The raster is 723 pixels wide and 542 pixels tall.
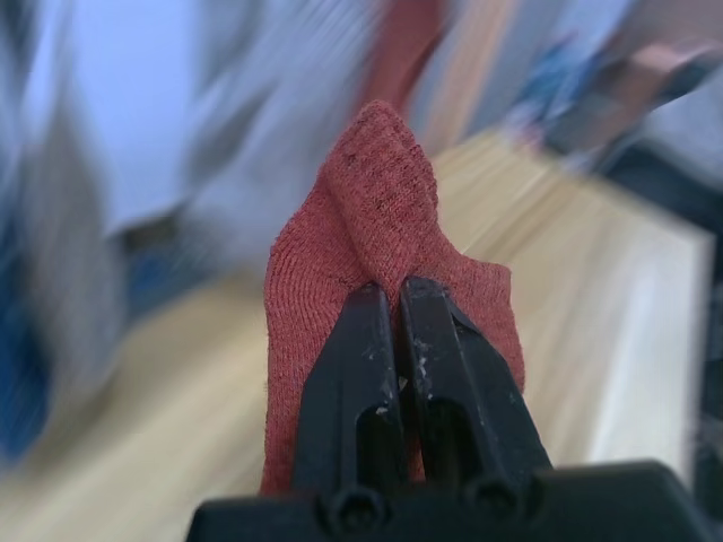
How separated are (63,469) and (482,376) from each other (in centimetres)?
20.3

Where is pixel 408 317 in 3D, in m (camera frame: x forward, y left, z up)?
(0.082, -0.009, -0.009)

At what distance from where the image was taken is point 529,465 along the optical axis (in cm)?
5.8

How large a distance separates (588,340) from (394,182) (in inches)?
12.57

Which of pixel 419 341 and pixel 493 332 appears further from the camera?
pixel 493 332

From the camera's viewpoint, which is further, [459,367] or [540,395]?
[540,395]

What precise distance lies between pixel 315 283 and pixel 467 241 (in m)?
0.332

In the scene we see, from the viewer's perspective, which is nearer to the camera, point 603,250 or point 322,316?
point 322,316

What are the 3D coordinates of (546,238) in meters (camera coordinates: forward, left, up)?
(0.459, -0.191, 0.033)

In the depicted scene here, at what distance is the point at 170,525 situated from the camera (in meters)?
0.190

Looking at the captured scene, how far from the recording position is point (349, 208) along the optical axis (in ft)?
0.338

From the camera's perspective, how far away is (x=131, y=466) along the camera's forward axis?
0.200 m

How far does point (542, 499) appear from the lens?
4.9 centimetres

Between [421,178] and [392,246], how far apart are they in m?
0.019

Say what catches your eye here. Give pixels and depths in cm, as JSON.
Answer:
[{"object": "sock", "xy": [365, 191], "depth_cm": 10.3}]

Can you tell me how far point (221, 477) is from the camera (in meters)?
0.212

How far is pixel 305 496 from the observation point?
0.181 feet

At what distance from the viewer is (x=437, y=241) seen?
4.27 inches
